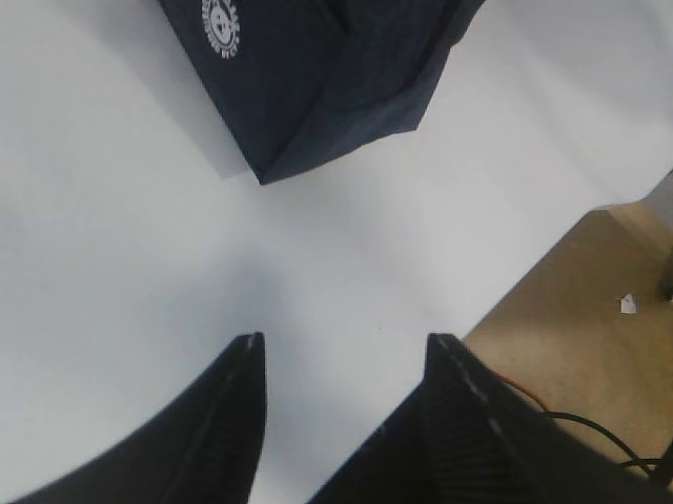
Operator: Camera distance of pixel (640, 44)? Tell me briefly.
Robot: Roughly 479mm from the viewpoint.
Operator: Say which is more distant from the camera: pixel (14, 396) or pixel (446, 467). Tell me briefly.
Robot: Pixel (14, 396) is deeper.
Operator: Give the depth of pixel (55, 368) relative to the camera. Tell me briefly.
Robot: Somewhere near 290mm.
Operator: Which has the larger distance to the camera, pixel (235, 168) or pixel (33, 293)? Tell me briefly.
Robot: Probably pixel (235, 168).
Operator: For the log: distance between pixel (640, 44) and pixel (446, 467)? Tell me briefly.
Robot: Just about 508mm.
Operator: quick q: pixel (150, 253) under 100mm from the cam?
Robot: No
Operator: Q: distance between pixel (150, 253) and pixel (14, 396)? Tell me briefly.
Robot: Somewhere around 103mm.
